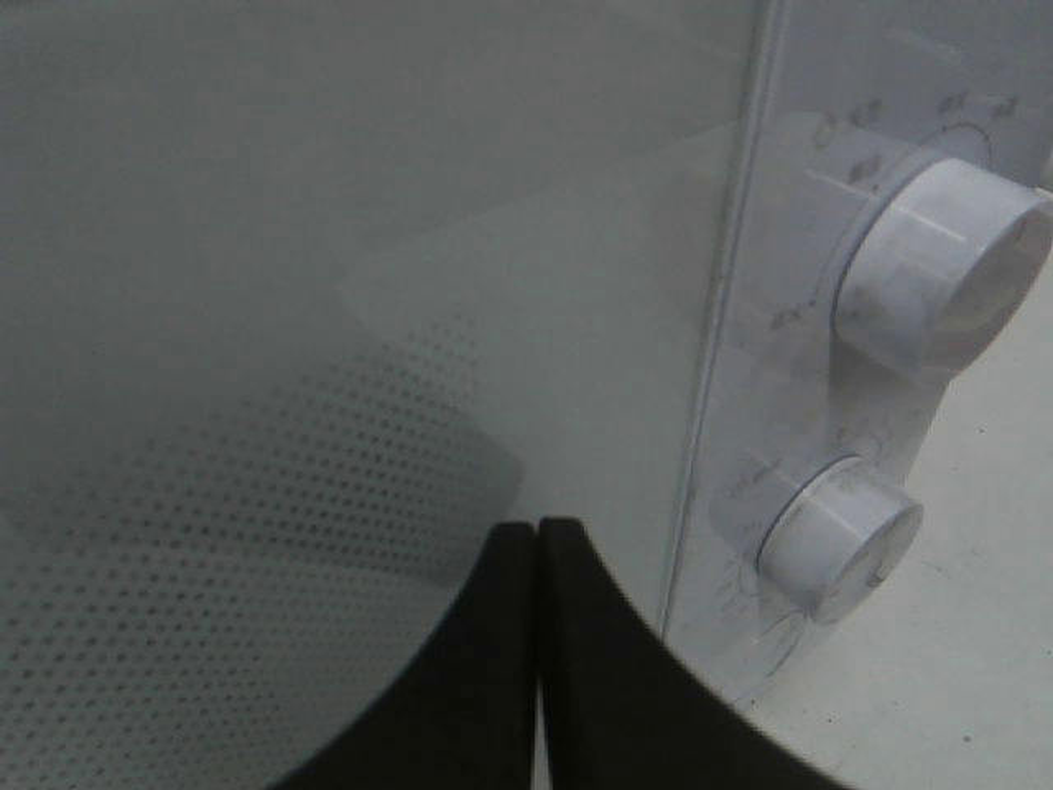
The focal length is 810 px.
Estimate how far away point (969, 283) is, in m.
0.130
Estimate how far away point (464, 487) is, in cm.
11.8
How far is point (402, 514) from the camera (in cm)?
11.3
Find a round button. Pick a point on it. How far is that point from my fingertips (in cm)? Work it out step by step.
Where the fingertips would meet: pixel (523, 572), depth ≈ 12.1 cm
Round button: pixel (839, 539), depth ≈ 17.6 cm
Ahead = object depth − fingertip depth = 17.6 − 12.1 = 5.5 cm
Right of the fingertips ≈ 6.8 cm
Down from the fingertips ≈ 0.7 cm
Straight-line distance = √(ahead² + right² + down²) = √(5.5² + 6.8² + 0.7²) = 8.8 cm
